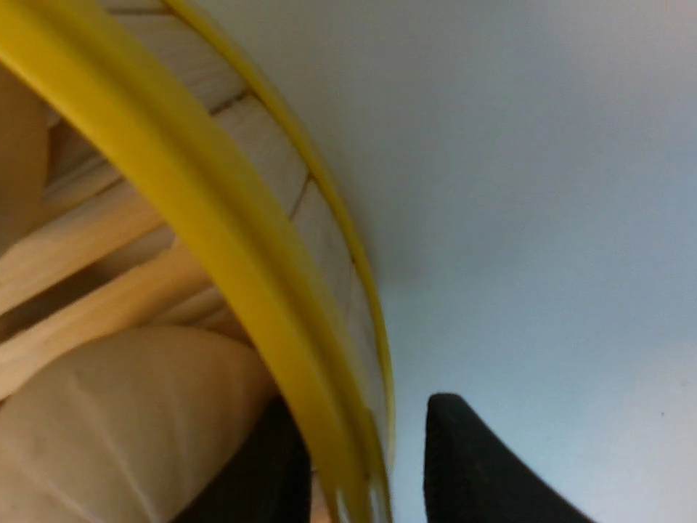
**Question:** Give me the range from the camera to the spot at (517, 150). Measure in cm. Spell it out.
**Answer:** Twelve centimetres

**Question:** How far does the spot at (327, 50) lie from the point of view of this shot (cm)? Spell it out.
**Answer:** Twelve centimetres

**Question:** how far past the spot at (454, 454) is the spot at (401, 33), depth-wise
Measure in cm. Spell it out.
**Answer:** Three centimetres

**Question:** Give an estimate of the distance between the spot at (517, 150) and the spot at (560, 433). Measure in cm. Spell it out.
**Answer:** Six centimetres

**Question:** How far are the spot at (647, 307) and the spot at (327, 50) from each other (cm)? Spell it out.
**Answer:** Eight centimetres

**Question:** What is the Euclidean distance between the spot at (454, 454) and the spot at (408, 274) (cm)? Spell it out.
**Answer:** Five centimetres

